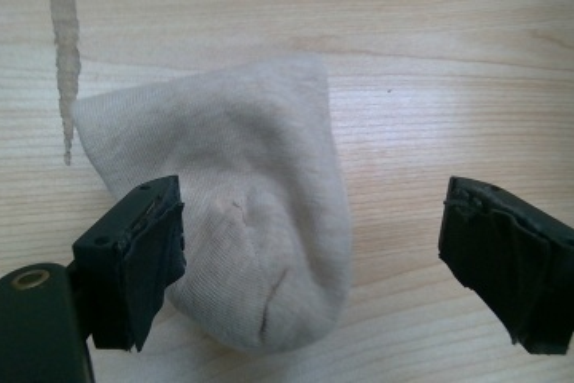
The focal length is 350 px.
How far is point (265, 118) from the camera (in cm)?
12.3
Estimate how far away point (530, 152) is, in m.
0.16
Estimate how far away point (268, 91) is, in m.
0.13
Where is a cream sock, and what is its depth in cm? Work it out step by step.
Location: (251, 216)
Opposite edges: (195, 76), (250, 349)
Apparent size = sqrt((250 - 195)**2 + (349 - 76)**2) = 278 px
Real size ~ 10.9 cm
Distance from the camera = focal length * real size / apparent size = 350 * 10.9 / 278 = 13.7 cm
